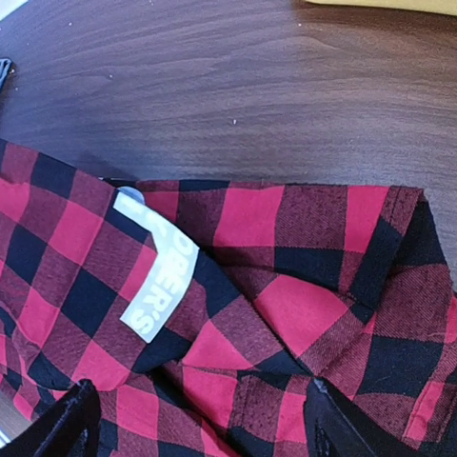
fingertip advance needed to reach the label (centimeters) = 9.8
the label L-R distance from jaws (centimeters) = left 2.4
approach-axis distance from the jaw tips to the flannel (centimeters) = 6.8
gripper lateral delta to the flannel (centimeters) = right 6.0
